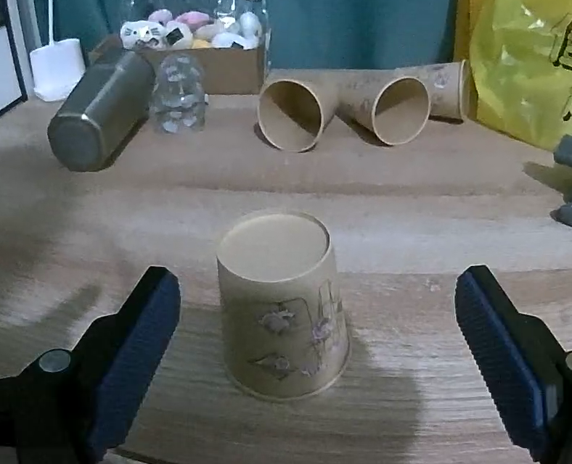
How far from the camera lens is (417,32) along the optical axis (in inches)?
22.93

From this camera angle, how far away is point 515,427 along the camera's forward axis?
0.248 feet

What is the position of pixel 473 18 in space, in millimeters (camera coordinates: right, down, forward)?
(235, -261, 476)

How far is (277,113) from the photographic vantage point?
45.2cm

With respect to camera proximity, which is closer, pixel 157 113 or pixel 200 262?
pixel 200 262

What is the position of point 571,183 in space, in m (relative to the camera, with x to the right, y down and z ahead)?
(0.261, -0.035, 0.349)

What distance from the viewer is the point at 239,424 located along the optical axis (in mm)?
214

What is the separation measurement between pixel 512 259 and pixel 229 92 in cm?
42.3

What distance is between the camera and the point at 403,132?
436 millimetres

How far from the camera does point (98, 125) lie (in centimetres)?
39.3

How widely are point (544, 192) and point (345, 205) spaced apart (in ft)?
0.582

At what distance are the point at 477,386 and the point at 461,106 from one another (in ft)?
1.045

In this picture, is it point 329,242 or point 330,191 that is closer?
point 329,242

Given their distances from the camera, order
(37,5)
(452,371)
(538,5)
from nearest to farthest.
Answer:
(452,371)
(538,5)
(37,5)

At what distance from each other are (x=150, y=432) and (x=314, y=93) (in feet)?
1.039

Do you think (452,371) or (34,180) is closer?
(452,371)

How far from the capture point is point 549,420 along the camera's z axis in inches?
2.63

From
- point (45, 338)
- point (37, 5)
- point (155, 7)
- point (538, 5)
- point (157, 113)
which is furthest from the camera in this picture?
point (37, 5)

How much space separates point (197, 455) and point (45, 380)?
0.150 metres

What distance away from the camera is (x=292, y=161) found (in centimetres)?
42.1

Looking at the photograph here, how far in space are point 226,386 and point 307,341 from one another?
0.063 m

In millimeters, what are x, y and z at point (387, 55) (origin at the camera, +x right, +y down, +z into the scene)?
(152, -263, 621)

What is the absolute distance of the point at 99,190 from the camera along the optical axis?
397 millimetres
